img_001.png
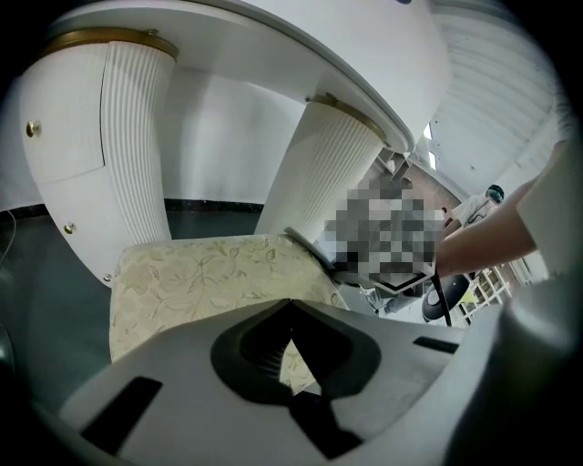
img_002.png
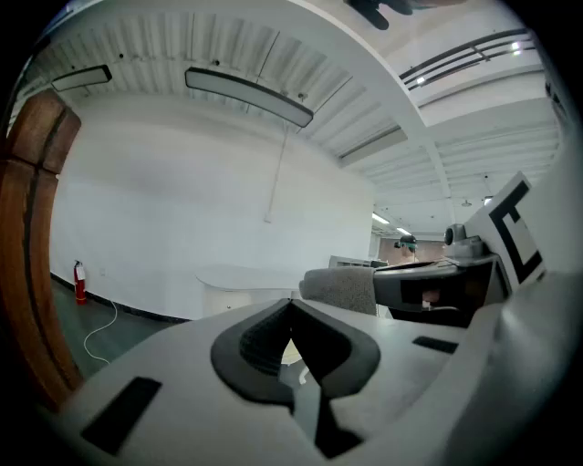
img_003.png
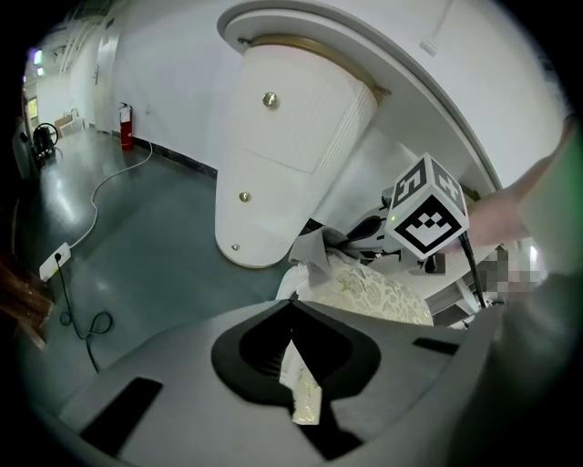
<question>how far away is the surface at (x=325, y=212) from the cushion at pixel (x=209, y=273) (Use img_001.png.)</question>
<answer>41.5 centimeters.</answer>
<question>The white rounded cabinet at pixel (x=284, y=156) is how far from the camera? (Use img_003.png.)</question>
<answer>27.8 centimeters.</answer>
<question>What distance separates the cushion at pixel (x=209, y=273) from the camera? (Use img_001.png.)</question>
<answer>16.3 centimeters.</answer>
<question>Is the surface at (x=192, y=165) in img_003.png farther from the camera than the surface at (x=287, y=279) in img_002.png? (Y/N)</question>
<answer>N.</answer>
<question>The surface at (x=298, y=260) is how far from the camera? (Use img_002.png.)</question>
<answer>177.9 centimeters.</answer>
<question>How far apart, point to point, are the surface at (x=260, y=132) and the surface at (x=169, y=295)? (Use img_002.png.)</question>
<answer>223.5 centimeters.</answer>
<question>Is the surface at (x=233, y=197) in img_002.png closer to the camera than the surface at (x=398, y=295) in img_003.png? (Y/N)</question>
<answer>N.</answer>
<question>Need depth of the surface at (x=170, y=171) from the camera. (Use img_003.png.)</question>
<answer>84.6 centimeters.</answer>
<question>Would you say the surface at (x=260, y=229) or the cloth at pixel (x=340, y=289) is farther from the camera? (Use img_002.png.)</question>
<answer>The surface at (x=260, y=229).</answer>
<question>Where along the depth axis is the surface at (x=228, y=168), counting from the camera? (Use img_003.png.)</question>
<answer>33.0 centimeters.</answer>
